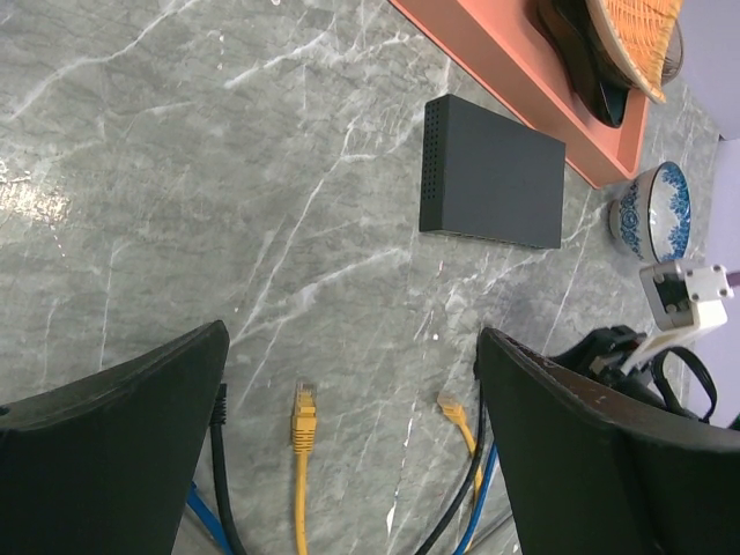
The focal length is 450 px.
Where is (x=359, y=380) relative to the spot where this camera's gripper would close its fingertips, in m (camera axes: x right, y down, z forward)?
(-0.001, 0.052, 0.166)

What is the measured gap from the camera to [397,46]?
32.7cm

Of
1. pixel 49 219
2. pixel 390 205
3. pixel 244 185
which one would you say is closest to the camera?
pixel 49 219

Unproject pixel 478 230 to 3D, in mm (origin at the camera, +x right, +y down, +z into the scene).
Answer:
(84, -38, 348)

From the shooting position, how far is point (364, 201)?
0.314 metres

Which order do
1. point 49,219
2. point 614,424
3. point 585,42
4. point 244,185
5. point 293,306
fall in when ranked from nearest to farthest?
1. point 614,424
2. point 49,219
3. point 244,185
4. point 293,306
5. point 585,42

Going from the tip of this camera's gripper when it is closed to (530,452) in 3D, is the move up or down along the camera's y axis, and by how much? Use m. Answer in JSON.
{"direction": "down", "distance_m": 0.021}

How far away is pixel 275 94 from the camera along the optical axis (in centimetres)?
27.1

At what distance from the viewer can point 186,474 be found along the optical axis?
119 millimetres

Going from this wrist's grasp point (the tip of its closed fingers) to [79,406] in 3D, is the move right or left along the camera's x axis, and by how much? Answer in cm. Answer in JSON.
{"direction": "left", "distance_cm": 4.6}

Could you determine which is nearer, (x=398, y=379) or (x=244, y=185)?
(x=244, y=185)

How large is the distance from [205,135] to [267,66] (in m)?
0.060

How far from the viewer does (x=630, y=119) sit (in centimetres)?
49.9

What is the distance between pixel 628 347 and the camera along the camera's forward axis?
29.9 centimetres

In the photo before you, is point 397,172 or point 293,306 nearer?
point 293,306

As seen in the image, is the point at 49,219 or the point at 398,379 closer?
the point at 49,219

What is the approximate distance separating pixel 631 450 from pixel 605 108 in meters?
0.427

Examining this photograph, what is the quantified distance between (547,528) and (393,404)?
24.8 centimetres

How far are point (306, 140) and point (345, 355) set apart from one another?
14.3 centimetres

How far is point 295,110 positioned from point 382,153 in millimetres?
71

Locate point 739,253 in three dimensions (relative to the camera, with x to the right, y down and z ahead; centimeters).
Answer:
(61.3, -4.4, 73.9)

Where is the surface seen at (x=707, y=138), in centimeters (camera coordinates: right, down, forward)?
(55.0, -23.1, 72.6)

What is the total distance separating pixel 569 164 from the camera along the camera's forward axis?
1.550 feet

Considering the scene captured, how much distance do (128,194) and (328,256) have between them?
4.80 inches

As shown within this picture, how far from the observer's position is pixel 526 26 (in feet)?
1.292

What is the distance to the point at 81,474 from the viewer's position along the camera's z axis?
0.247 feet

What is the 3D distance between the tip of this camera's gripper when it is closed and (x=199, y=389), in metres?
0.049
